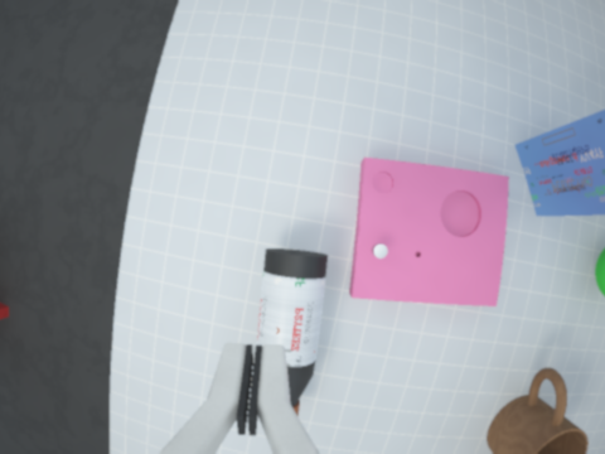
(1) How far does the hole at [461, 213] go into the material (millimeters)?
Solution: 5 mm
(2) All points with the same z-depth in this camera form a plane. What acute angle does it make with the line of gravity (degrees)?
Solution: 88 degrees
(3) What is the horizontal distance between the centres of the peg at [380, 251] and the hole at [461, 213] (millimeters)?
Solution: 70 mm
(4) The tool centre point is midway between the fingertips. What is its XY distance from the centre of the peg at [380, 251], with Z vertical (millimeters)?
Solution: 74 mm
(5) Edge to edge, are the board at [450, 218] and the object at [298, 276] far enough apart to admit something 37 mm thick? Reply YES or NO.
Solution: NO
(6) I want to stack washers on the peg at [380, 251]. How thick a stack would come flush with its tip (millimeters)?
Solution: 11 mm
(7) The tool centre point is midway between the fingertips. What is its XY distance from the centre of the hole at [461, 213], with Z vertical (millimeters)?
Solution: 144 mm
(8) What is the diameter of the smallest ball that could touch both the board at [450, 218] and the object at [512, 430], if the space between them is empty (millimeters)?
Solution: 75 mm
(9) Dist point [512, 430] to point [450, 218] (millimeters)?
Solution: 191 mm
